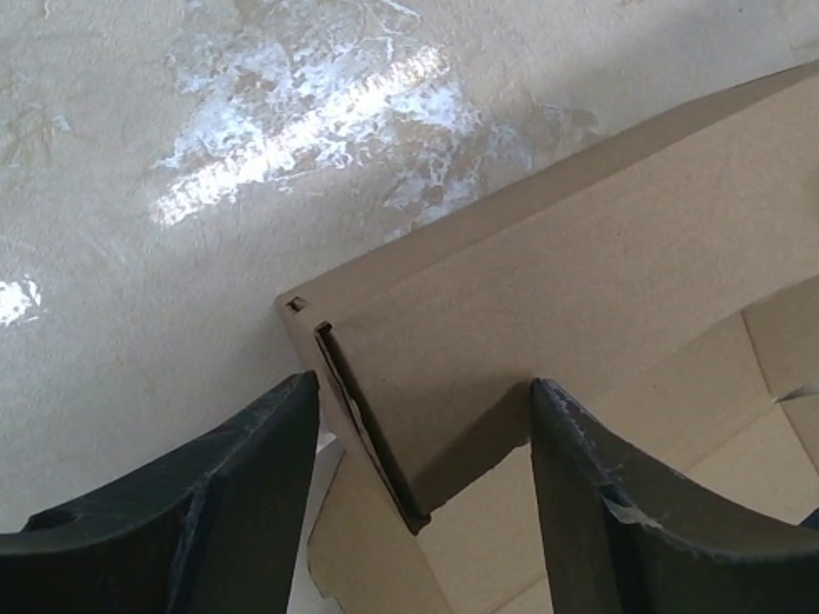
Input: How far are the gripper fingertips from the box at (659, 274)? Tell me briefly.
Output: About 64 mm.
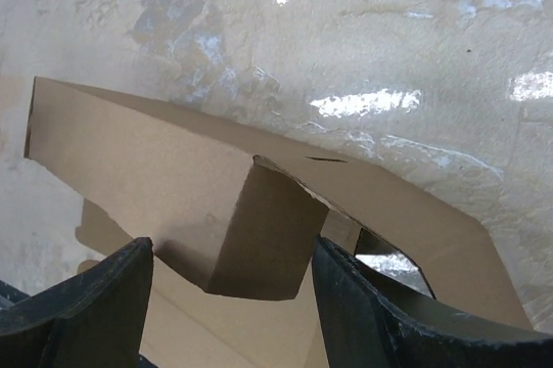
Input: How far are the gripper fingertips from the plain brown cardboard paper box at (249, 360)? Tell me briefly.
Output: About 138 mm.
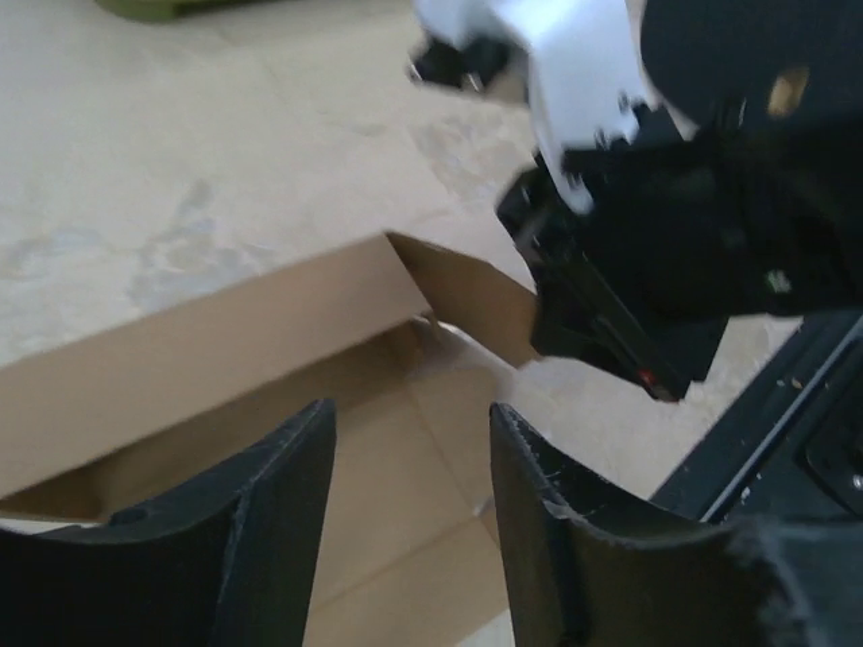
Input: How far are the gripper fingertips from the plain brown cardboard paper box at (117, 414)? Tell me briefly.
Output: About 128 mm.
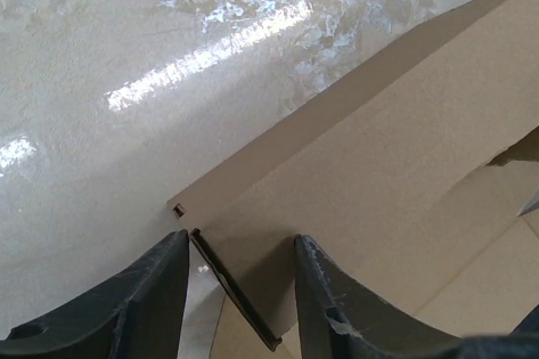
Input: How far are the gripper fingertips from the plain brown cardboard paper box at (499, 79)? Tell me briefly.
Output: About 116 mm.
